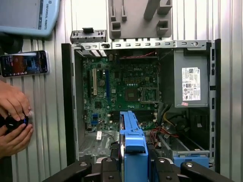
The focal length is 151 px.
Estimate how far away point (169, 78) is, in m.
0.389
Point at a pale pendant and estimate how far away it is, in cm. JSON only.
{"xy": [26, 15], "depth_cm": 47.4}
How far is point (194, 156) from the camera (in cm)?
35.4
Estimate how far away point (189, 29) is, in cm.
50.2
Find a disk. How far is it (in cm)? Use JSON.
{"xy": [132, 152], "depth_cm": 13.1}
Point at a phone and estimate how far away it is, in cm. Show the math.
Pixel: (24, 63)
Edges: (22, 52), (25, 75)
Apparent size = sqrt((25 - 22)^2 + (75 - 52)^2) = 23 px
Real size: about 7.8 cm
Distance from the camera = focal length * real size / apparent size = 151 * 7.8 / 23 = 51.2 cm
